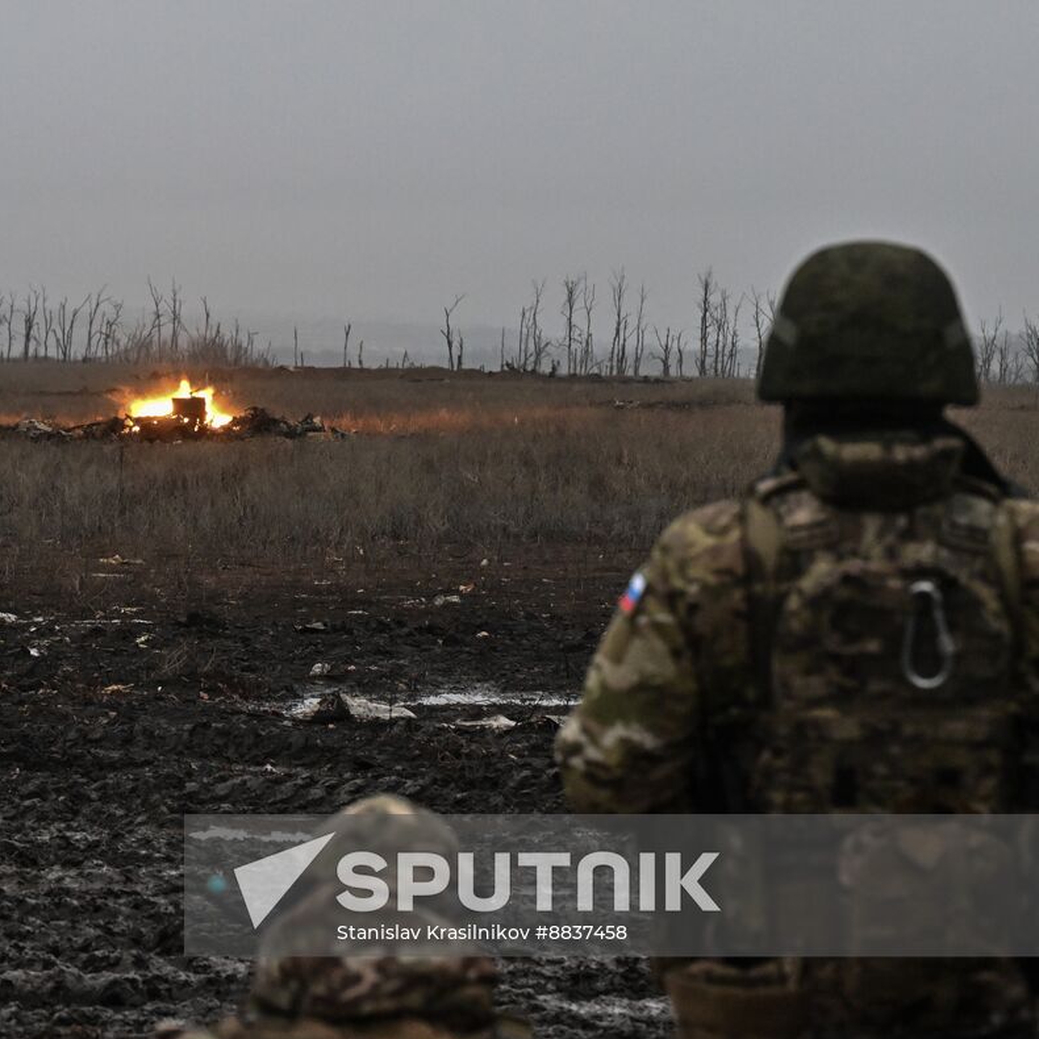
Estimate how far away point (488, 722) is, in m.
19.344
